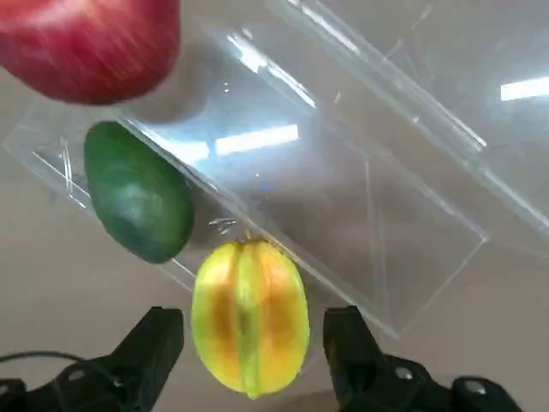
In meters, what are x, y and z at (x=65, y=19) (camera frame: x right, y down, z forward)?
(-0.069, -0.062, 0.108)

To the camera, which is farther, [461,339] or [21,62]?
[461,339]

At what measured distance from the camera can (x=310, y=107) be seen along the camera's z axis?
0.264 meters

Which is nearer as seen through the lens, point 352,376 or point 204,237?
point 352,376

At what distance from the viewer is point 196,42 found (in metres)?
0.259

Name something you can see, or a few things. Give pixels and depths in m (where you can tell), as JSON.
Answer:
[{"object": "clear display platform", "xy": [386, 215]}, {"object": "green fruit", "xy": [137, 193], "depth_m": 0.191}, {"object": "red apple", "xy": [87, 39], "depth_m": 0.111}]

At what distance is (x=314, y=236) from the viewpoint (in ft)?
0.909

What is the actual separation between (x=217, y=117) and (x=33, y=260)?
0.661ft

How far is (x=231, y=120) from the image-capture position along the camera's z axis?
0.266 meters

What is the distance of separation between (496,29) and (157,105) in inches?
10.72

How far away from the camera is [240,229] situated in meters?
0.278

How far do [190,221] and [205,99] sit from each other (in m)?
0.108

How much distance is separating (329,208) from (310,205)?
0.016m

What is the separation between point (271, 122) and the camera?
0.872ft

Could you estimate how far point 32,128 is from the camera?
269mm

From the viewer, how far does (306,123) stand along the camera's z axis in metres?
0.266

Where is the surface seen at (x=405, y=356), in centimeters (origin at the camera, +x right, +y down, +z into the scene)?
(11.3, 13.0, 29.0)

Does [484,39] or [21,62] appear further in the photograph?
[484,39]
